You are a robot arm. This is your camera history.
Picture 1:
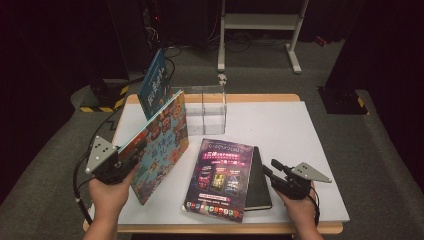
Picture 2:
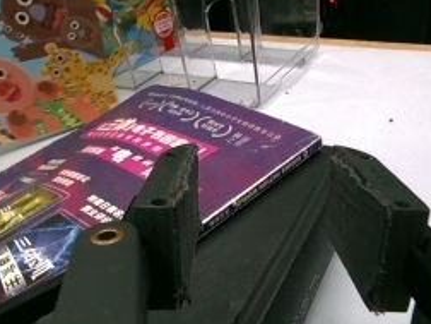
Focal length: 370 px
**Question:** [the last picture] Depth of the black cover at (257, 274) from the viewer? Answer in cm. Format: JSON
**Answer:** {"estimate_cm": 14.8}

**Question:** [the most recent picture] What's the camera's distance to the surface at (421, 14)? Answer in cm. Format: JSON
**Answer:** {"estimate_cm": 144.3}

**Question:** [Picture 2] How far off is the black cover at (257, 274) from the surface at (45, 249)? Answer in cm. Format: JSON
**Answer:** {"estimate_cm": 9.6}

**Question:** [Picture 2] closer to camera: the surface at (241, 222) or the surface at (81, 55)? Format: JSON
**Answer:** {"estimate": "surface at (241, 222)"}

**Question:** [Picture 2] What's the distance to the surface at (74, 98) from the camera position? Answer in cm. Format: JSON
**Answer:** {"estimate_cm": 35.0}

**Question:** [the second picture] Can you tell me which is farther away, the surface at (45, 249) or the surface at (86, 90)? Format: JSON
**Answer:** {"estimate": "surface at (86, 90)"}

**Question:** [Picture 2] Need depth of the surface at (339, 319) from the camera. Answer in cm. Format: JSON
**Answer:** {"estimate_cm": 16.6}

